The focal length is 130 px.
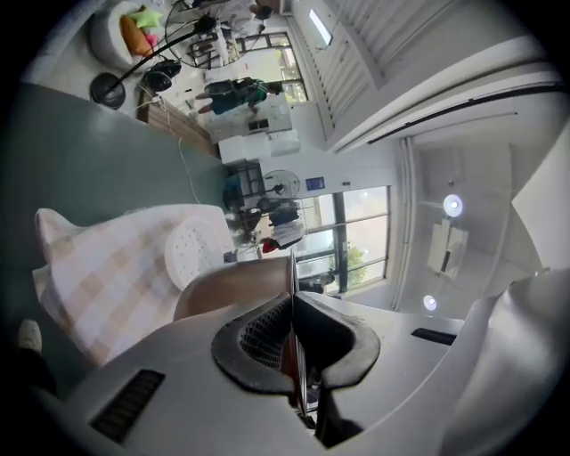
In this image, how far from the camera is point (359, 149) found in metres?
3.004

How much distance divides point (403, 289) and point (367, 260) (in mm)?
1964

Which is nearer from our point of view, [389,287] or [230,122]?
[230,122]

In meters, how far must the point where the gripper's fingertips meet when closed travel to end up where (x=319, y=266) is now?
4.297

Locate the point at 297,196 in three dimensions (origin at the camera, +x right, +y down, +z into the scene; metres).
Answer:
(0.170, -0.718, 3.194)

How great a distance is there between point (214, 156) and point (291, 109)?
2.171 meters

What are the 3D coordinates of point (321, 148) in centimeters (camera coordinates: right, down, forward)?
(74.6, -187.6, 294.2)

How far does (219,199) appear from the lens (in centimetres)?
208.1

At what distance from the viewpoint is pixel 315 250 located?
12.985ft

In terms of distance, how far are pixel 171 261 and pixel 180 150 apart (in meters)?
1.612

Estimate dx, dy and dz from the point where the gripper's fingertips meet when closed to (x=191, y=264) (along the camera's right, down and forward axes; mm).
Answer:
(-275, 49, 200)

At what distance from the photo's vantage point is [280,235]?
312.0cm

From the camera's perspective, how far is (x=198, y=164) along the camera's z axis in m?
1.520

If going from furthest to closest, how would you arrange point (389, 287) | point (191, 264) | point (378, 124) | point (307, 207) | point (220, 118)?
1. point (389, 287)
2. point (307, 207)
3. point (220, 118)
4. point (378, 124)
5. point (191, 264)

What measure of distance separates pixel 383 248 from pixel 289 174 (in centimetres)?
405.1

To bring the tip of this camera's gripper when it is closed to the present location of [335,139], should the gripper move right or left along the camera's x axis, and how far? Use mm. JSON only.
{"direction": "right", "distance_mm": 909}

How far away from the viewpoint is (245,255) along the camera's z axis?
2.944m

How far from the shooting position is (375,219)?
3.851m

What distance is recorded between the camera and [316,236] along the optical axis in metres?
3.841

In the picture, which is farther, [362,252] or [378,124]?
[362,252]

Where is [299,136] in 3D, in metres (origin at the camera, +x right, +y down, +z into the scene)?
(0.228, -2.108, 2.833)

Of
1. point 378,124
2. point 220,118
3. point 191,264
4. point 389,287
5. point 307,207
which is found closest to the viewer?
point 191,264

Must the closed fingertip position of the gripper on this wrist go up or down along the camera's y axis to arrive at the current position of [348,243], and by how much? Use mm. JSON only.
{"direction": "down", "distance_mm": 485}

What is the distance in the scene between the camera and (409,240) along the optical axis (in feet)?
11.184

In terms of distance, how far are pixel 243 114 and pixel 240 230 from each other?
8.144 ft

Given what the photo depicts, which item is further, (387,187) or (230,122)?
(387,187)

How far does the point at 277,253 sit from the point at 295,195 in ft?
5.779
